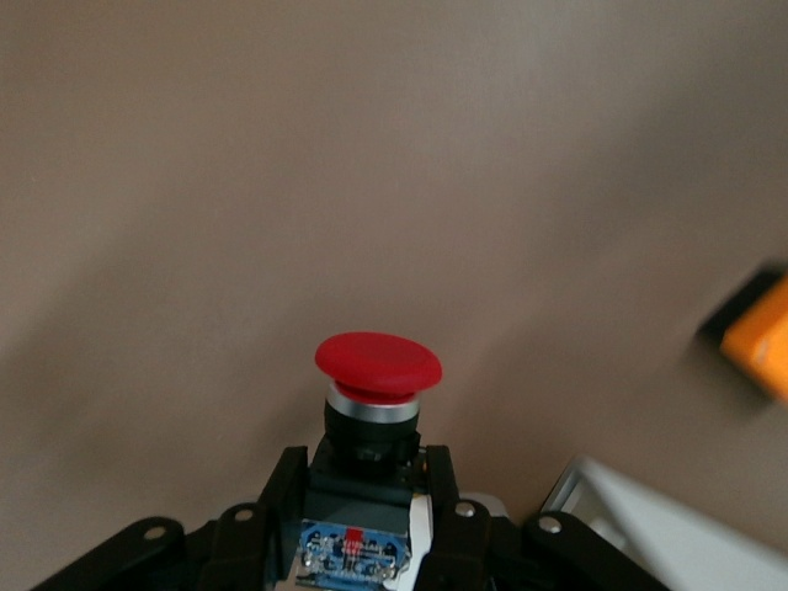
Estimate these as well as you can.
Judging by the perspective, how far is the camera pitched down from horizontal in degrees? 79 degrees.
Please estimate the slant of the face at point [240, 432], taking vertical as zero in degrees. 90 degrees.
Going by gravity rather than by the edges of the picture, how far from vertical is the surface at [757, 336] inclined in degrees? 5 degrees.
